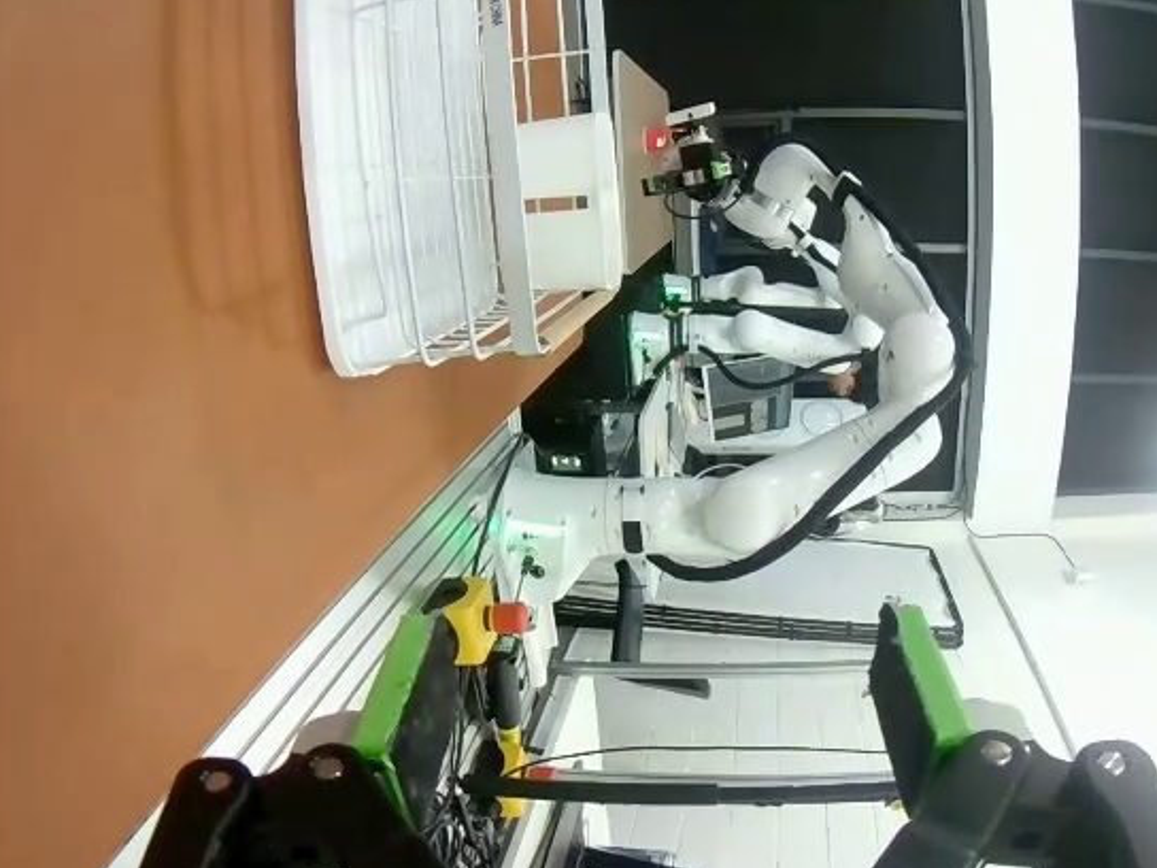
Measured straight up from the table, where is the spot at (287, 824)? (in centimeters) Its height is 19.6 cm.
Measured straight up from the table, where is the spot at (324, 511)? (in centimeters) Its height is 0.0 cm.
